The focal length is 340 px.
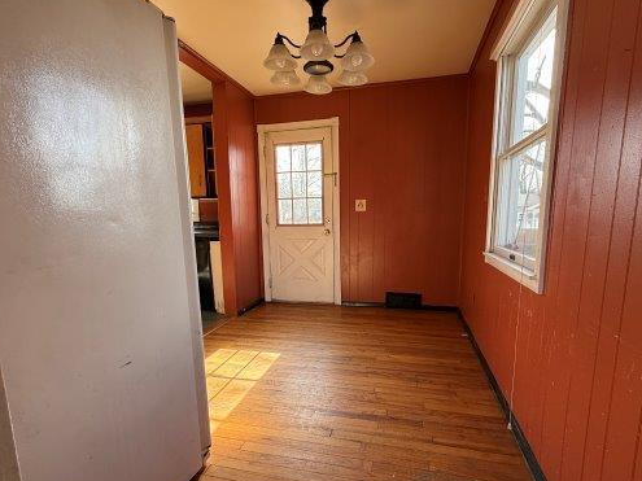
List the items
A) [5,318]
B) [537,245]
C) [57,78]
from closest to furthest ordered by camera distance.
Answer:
[5,318], [57,78], [537,245]

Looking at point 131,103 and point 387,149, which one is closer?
point 131,103

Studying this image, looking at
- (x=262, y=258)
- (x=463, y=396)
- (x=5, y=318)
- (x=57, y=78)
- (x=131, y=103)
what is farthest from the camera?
(x=262, y=258)

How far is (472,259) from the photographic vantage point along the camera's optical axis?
312cm

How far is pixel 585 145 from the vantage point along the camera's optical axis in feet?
3.84

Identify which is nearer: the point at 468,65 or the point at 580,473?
the point at 580,473

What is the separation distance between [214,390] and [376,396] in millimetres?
1074

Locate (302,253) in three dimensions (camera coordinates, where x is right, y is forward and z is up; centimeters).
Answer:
(-21, 423, -18)

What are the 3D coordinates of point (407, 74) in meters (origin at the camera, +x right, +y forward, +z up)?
(0.91, 3.58, 1.68)

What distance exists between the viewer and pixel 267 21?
2.62 m

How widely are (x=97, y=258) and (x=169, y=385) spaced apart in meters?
0.58

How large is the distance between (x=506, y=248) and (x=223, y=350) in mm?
2364

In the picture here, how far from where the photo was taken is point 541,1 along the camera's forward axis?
5.63ft

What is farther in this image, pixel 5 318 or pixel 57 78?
pixel 57 78

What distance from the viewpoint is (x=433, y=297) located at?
3.84 m

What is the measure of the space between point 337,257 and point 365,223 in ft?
1.73

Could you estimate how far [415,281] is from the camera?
3892 mm

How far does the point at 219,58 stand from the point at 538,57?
2.59m

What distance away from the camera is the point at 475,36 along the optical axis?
2818mm

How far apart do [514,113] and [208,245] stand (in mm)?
3251

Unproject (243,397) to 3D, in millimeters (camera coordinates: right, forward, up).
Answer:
(-492, 2109, -1013)

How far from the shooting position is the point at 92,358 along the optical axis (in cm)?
100

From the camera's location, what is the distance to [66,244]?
943 millimetres
